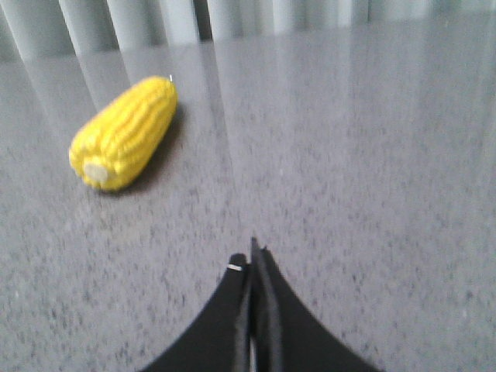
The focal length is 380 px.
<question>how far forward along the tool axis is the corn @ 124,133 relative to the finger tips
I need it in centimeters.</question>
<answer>17</answer>
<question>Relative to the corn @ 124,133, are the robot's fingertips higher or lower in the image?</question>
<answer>lower</answer>
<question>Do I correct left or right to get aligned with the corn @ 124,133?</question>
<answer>left</answer>
